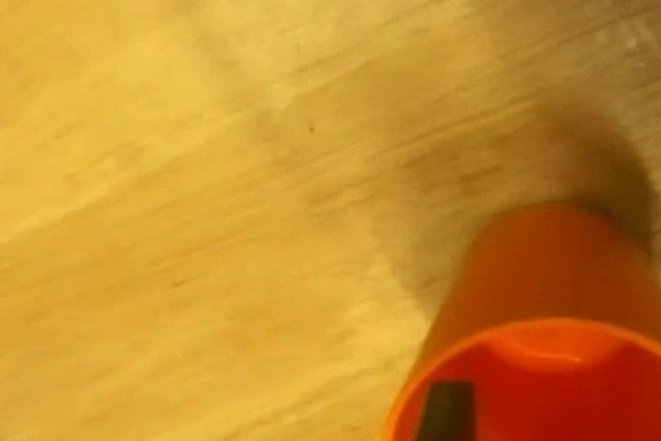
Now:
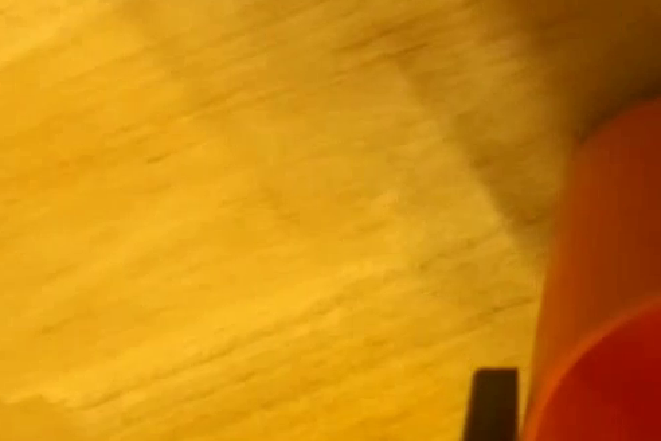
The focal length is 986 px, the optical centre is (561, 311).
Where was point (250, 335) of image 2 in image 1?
[251, 423]
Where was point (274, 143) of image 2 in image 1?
[269, 269]
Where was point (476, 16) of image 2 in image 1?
[418, 173]
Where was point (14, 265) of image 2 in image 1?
[67, 368]
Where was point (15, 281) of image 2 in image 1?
[67, 381]
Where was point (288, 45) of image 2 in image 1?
[278, 196]
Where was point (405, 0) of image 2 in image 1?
[364, 162]
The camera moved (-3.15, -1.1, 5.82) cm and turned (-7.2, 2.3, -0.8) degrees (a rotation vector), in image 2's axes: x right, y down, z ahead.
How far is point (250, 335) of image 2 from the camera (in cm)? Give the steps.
Same point in image 1: (251, 423)
Lens distortion: small
Corrected for the turn = (251, 423) rotated by (7.2, -2.3, 0.8) degrees = (208, 295)
Parallax in x = 208 − 250 = -42 px
Pixels from centre = 208 − 561 = -353 px
Depth = (focal length × move right − pixels from centre × move ahead) / parallax = (986 × (-3.15) − (-353) × 5.82) / (-42) = (-3105.9 − (-2054.46)) / (-42) = -1051.44 / (-42) = 25.0 cm
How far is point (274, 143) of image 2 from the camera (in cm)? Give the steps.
Same point in image 1: (269, 269)
Lens distortion: small
Corrected for the turn = (269, 269) rotated by (7.2, -2.3, 0.8) degrees = (223, 138)
Parallax in x = 223 − 274 = -51 px
Pixels from centre = 223 − 561 = -338 px
Depth = (focal length × move right − pixels from centre × move ahead) / parallax = (986 × (-3.15) − (-338) × 5.82) / (-51) = (-3105.9 − (-1967.16)) / (-51) = -1138.74 / (-51) = 22.3 cm
